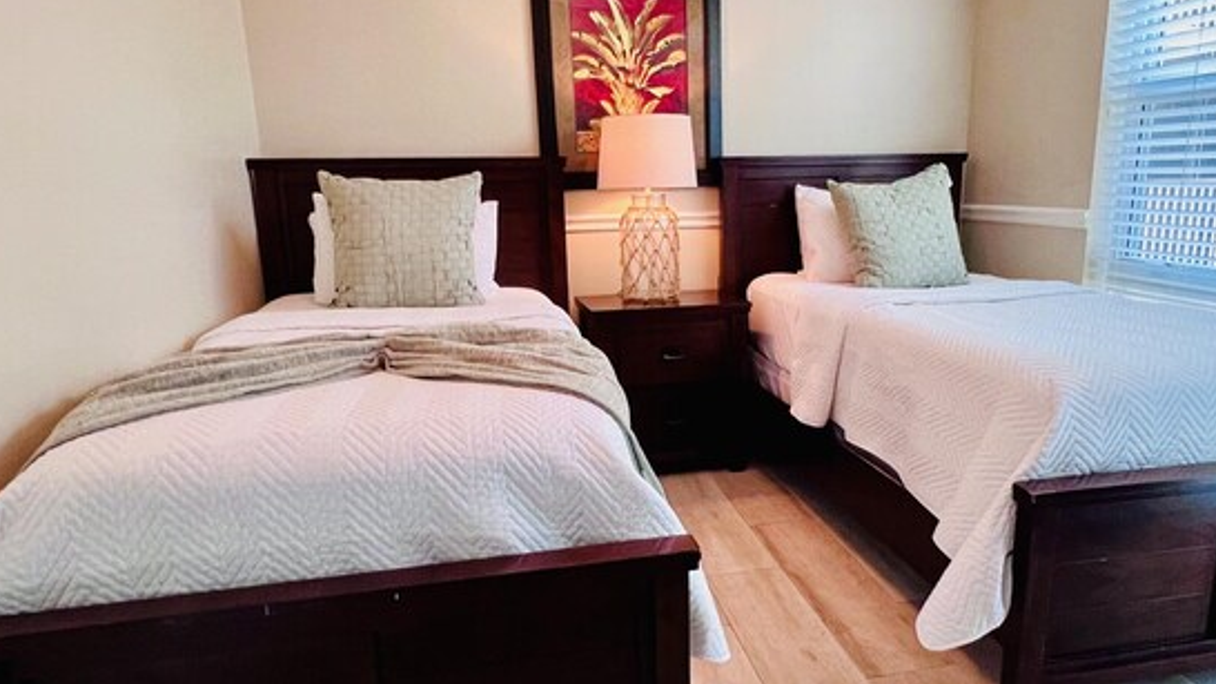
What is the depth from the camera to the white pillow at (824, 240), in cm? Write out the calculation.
Edges: (820, 188), (829, 283)
Real span across the line of sight ≈ 37.8 cm
Span in pixels = sqrt((829 - 820)^2 + (283 - 188)^2) = 95 px
Focal length ≈ 770 px
Depth = focal length * real span / span in pixels = 770 * 37.8 / 95 = 306.4 cm
